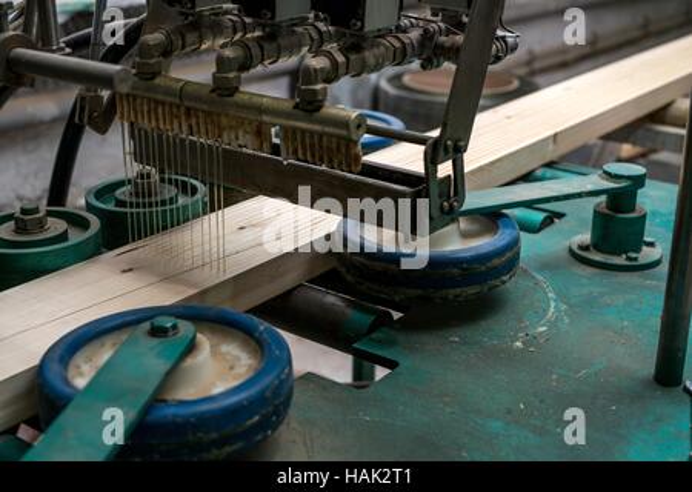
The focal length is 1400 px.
I'm curious how long the blue roller wheel seen at (x=180, y=405) is. Don't use digits. Answer: Two hundred twelve millimetres
Tell me how far into the scene the blue roller wheel seen at (x=180, y=405) sits, measured from the camera. Don't use digits. Answer: One thousand one hundred fifty-three millimetres
What's the straight distance from the metal pipe seen at (x=65, y=68) over to the blue roller wheel seen at (x=180, y=405)? Don't use digits. Answer: Three hundred twelve millimetres
